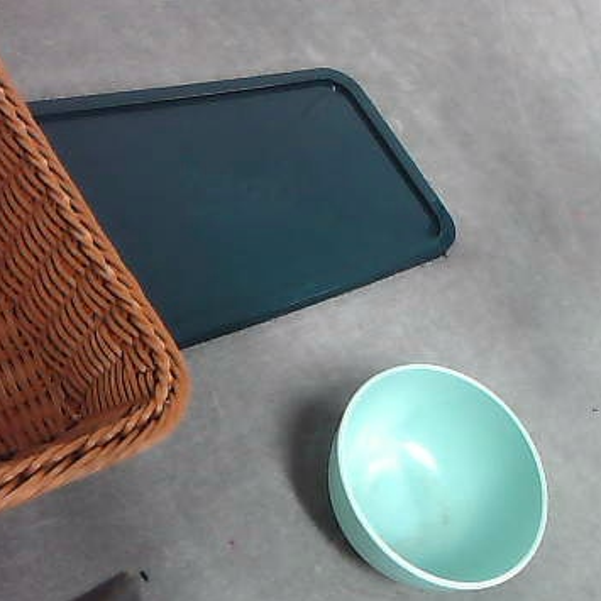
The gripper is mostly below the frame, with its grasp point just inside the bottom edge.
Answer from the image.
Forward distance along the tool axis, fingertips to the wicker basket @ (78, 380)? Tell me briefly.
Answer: Close to 231 mm.
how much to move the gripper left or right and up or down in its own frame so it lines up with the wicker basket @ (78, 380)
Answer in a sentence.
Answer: It's 153 mm to the left and 42 mm down.
